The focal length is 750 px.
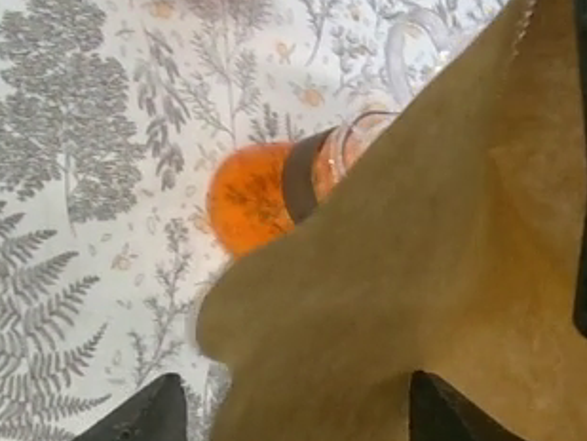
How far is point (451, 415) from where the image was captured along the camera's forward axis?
0.111 metres

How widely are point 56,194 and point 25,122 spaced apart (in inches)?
1.77

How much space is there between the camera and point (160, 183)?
492 millimetres

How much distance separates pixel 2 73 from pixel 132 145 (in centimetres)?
8.6

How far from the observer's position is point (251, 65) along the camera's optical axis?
1.816 feet

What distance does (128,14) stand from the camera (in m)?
0.499

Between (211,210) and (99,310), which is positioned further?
(211,210)

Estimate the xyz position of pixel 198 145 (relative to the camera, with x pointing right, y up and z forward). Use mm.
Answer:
(-64, 50, 515)

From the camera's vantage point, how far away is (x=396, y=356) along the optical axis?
0.132 metres

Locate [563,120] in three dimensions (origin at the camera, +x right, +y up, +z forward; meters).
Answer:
(0.038, 0.014, 0.105)

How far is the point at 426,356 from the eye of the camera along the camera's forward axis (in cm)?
13.5

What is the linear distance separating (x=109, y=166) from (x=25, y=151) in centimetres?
5.2

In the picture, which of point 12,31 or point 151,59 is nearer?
point 12,31

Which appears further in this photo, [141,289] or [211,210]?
[211,210]

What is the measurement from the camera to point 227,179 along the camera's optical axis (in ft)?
1.661

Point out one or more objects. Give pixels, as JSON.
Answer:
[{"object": "filter", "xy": [447, 308]}]

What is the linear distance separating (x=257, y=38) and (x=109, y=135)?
0.146 meters

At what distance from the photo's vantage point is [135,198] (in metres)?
0.480
